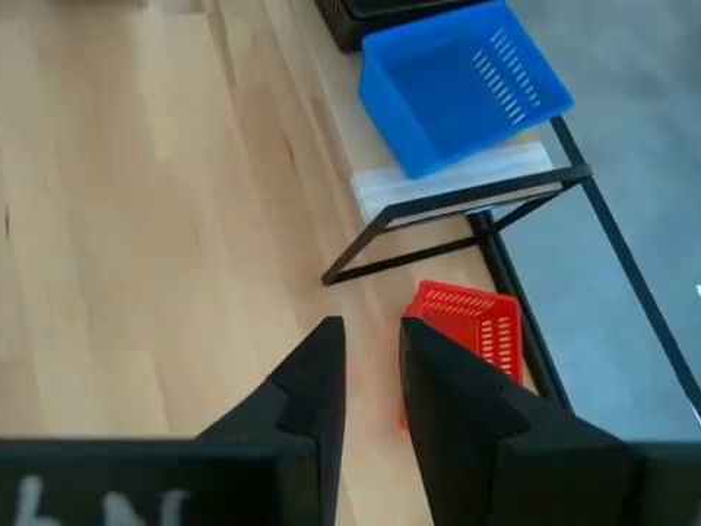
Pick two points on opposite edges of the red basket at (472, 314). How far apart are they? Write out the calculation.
Real size ~ 12.5 cm
Edges: (420, 282), (520, 343)
Size in pixels = sqrt((520 - 420)**2 + (343 - 282)**2) = 117 px
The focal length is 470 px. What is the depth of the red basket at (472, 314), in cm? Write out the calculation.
Distance = focal length * real size / size in pixels = 470 * 12.5 / 117 = 50.2 cm
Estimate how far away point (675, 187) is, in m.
1.914
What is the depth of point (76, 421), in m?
0.401
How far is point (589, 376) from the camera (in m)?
1.533
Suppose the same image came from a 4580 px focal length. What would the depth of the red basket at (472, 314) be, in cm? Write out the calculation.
Distance = focal length * real size / size in pixels = 4580 * 12.5 / 117 = 489.3 cm
